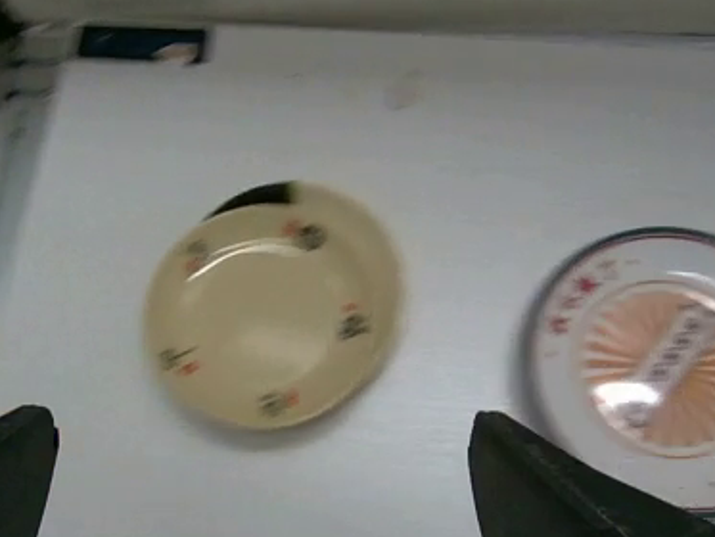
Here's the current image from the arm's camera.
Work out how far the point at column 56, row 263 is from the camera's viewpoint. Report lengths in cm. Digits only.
52.2
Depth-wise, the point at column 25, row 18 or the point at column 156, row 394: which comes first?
point at column 156, row 394
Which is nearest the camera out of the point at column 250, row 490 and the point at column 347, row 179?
point at column 250, row 490
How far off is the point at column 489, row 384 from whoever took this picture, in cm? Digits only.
48.4
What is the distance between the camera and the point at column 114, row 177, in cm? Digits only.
54.7
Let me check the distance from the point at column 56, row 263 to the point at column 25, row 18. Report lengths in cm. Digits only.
22.6
